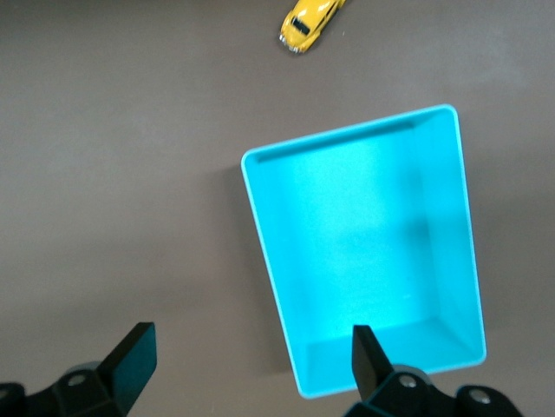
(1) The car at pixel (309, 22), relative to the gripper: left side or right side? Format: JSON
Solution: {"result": "right"}
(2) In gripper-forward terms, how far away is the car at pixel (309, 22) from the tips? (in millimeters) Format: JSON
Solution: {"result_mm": 284}
